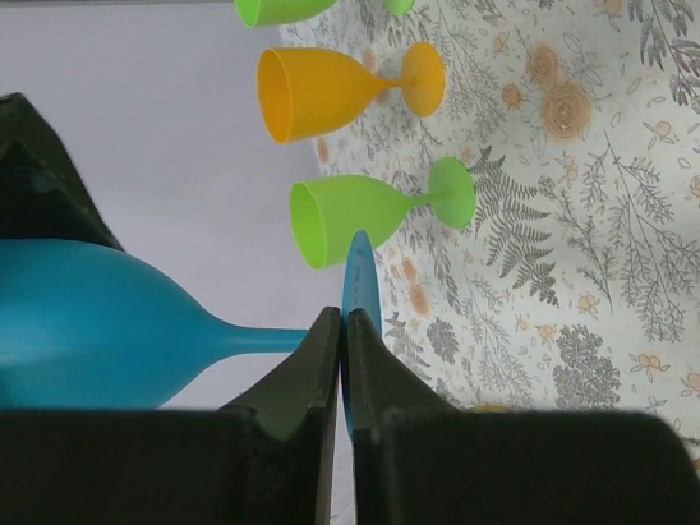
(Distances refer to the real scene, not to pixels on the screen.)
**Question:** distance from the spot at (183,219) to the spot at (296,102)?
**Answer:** around 37.8cm

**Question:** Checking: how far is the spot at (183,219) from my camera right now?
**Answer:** around 72.8cm

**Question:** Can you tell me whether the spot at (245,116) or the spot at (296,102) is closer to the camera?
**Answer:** the spot at (296,102)

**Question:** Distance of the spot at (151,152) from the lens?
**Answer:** around 72.2cm

